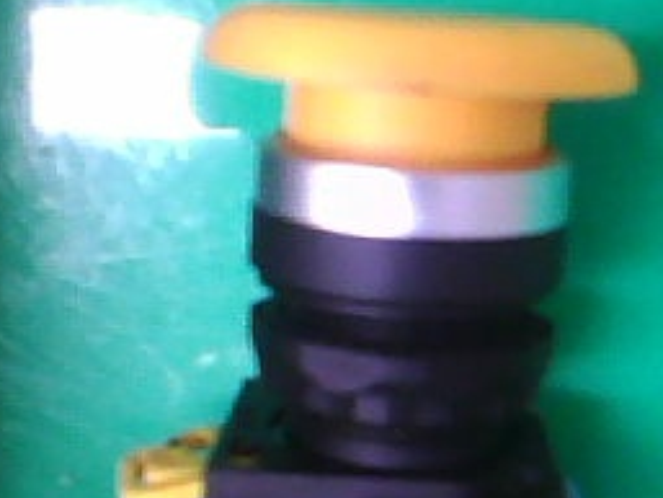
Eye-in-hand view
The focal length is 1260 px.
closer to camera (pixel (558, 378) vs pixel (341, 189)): Pixel (341, 189).
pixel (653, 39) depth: 13.3 cm.
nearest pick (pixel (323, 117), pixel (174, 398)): Pixel (323, 117).
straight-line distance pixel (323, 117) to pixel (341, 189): 0.7 cm.
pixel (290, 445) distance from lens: 11.4 cm.
